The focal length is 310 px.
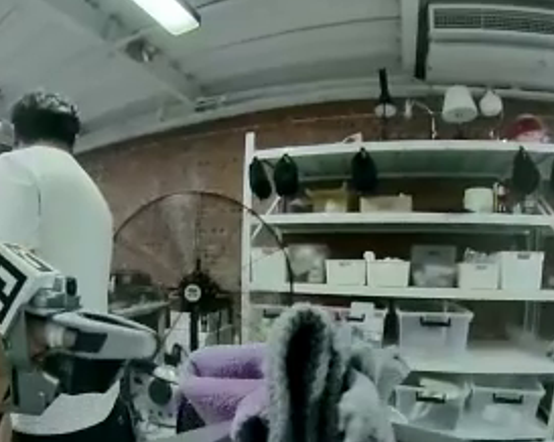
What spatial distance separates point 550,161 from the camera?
1390mm

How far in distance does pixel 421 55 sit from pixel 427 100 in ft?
1.12

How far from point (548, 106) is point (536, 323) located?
5.491 feet

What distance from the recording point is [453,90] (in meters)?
1.57

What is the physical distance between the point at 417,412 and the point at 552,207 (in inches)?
65.08

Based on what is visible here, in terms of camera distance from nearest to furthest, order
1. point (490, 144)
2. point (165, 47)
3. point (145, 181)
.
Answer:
point (490, 144)
point (165, 47)
point (145, 181)

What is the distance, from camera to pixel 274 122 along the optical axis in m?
2.64

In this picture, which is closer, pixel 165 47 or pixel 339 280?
pixel 339 280

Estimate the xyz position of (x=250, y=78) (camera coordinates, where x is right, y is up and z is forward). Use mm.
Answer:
(-256, 1302, 2729)

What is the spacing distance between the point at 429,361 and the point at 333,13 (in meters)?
2.29

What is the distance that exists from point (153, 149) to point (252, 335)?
230.3cm

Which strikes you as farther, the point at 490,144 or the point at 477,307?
the point at 477,307

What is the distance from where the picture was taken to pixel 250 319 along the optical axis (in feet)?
5.86

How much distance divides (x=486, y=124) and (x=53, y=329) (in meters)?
2.44

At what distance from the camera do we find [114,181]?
131.05 inches

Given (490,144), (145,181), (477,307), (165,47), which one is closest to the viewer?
(490,144)

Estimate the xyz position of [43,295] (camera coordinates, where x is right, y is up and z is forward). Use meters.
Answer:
(-0.229, -0.064, 0.260)

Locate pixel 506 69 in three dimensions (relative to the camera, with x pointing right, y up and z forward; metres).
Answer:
(1.516, 1.105, 1.680)

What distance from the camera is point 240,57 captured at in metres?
2.48

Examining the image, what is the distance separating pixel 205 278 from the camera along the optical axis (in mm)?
1206

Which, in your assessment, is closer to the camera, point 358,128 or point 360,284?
point 360,284

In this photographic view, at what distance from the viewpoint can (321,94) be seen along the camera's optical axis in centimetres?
243.5

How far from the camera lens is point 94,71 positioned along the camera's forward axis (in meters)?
2.58
